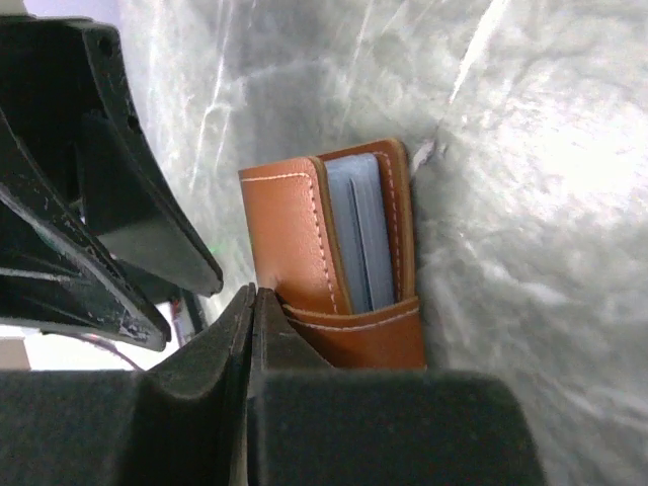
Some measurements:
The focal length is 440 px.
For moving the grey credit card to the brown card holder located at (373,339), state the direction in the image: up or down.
down
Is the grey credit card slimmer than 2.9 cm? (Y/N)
Y.
